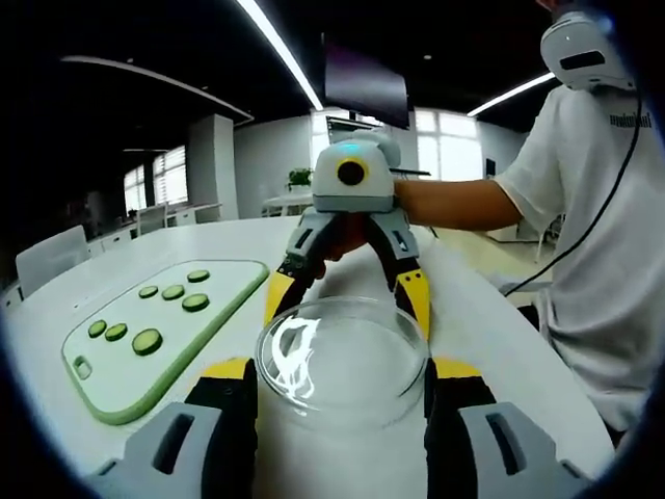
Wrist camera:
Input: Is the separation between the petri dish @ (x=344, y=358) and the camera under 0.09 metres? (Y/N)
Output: N.
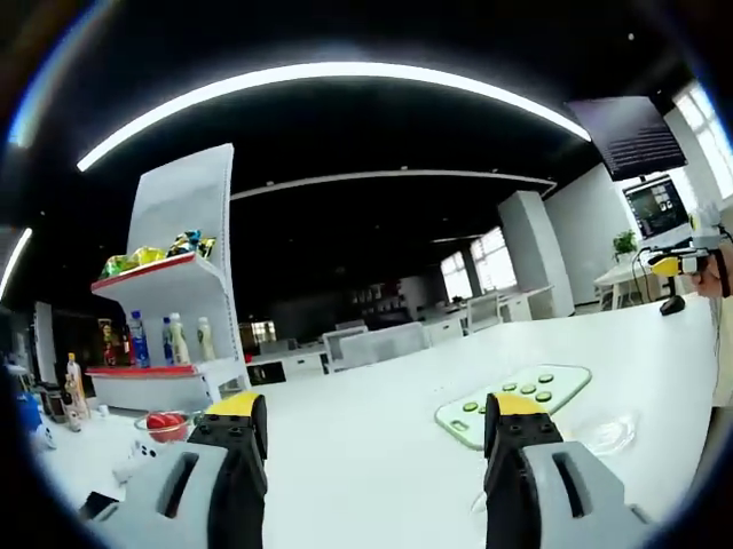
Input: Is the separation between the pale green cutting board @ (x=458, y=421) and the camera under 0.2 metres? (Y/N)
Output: N.
